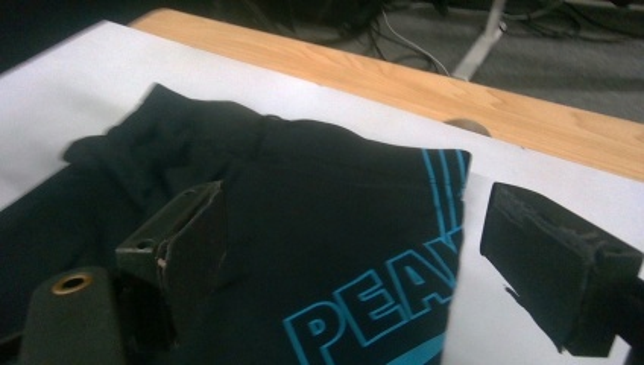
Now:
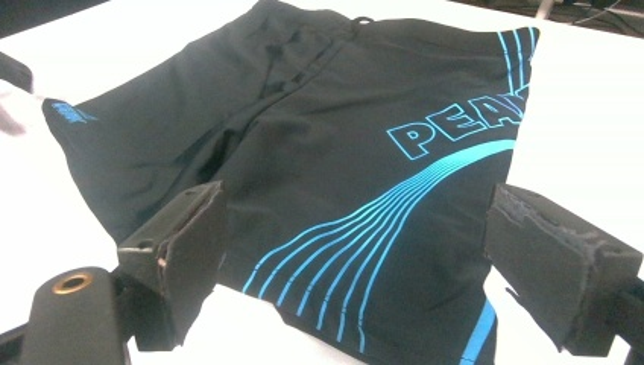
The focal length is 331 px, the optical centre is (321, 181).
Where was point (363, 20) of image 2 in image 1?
[272, 118]
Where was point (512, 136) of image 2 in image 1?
[443, 326]
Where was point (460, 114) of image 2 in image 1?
[377, 288]
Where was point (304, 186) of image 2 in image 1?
out of view
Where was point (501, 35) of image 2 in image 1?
[427, 155]
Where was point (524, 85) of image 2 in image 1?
[457, 228]
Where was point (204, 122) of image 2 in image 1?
hidden
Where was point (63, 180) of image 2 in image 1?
out of view
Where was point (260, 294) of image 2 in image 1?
out of view
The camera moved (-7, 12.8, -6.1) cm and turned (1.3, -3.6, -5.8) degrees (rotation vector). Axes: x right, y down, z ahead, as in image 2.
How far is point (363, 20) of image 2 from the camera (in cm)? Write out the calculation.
In image 1: (272, 118)
Lens distortion: small
Corrected for the turn = (272, 118) rotated by (-1.3, 3.6, 5.8) degrees = (299, 123)
Shift in y = 123 - 20 = 103 px
Pixels from centre = 123 - 181 = -58 px
Depth = (focal length * move down - pixels from centre * move ahead) / shift = (331 * 12.8 - (-58) * (-6.1)) / 103 = (4236.8 - 353.8) / 103 = 3883 / 103 = 37.7 cm
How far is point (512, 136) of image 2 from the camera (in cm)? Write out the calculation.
In image 1: (443, 326)
Lens distortion: small
Corrected for the turn = (443, 326) rotated by (-1.3, 3.6, 5.8) degrees = (452, 352)
Shift in y = 352 - 136 = 216 px
Pixels from centre = 352 - 181 = 171 px
Depth = (focal length * move down - pixels from centre * move ahead) / shift = (331 * 12.8 - 171 * (-6.1)) / 216 = (4236.8 - (-1043.1)) / 216 = 5279.9 / 216 = 24.4 cm
